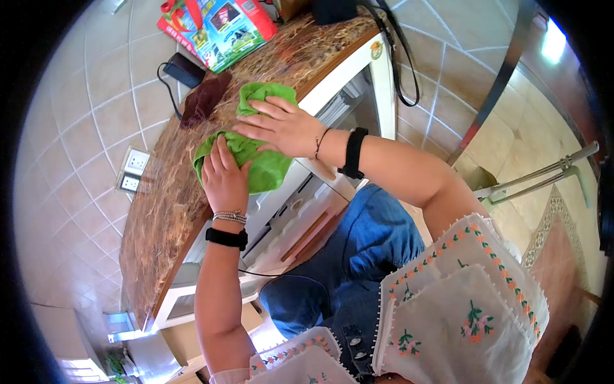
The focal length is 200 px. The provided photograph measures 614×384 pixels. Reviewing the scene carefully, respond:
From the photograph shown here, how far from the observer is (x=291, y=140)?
0.304m

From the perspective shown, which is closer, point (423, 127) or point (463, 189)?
point (463, 189)

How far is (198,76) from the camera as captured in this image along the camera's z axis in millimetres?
419

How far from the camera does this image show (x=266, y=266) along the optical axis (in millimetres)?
799

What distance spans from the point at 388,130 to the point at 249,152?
614 millimetres

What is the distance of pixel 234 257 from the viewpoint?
0.294m

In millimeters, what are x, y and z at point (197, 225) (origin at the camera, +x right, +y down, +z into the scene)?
(-242, 41, 357)

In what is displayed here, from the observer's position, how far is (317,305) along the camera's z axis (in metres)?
0.569

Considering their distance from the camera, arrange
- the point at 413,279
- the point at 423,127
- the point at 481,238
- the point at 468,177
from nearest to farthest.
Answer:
the point at 481,238 → the point at 413,279 → the point at 423,127 → the point at 468,177

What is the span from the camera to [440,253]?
0.209 metres

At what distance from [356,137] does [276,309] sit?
1.991 feet

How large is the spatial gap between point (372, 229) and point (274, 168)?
12.30 inches

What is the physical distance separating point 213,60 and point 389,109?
569 millimetres

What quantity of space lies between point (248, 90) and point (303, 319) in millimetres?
632

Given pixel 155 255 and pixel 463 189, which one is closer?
pixel 463 189

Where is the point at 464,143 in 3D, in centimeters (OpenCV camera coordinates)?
(47.2, -19.6, 45.8)

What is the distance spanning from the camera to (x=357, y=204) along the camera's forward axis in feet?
1.991

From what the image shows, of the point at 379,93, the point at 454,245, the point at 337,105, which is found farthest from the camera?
the point at 337,105

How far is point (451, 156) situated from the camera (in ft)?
1.915

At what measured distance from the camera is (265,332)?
122.1 centimetres

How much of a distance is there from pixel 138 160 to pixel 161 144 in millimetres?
148

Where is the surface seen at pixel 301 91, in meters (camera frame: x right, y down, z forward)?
(-0.022, -0.202, 0.305)
